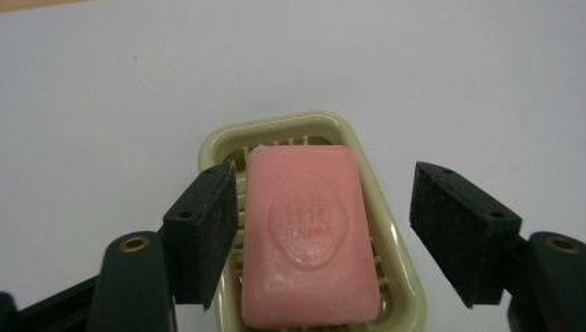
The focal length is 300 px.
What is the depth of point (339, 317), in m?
0.10
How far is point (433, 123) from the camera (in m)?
0.21
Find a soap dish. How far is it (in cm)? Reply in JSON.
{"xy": [311, 127], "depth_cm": 17.0}
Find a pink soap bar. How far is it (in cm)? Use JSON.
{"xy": [310, 282], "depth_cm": 10.0}
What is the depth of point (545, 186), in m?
0.19
